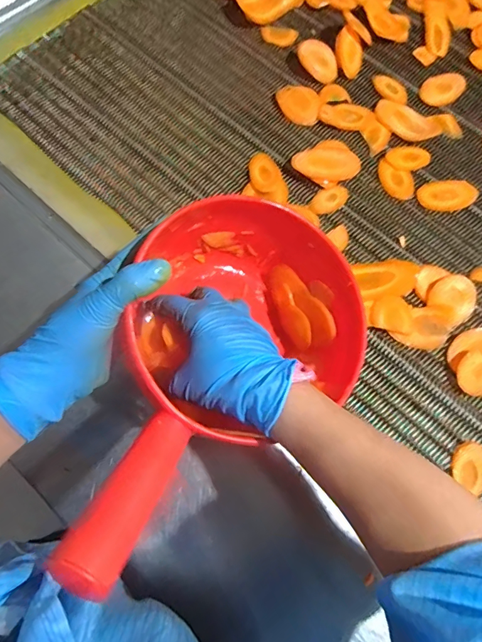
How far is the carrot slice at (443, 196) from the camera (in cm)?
56.1
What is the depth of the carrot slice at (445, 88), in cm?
62.1
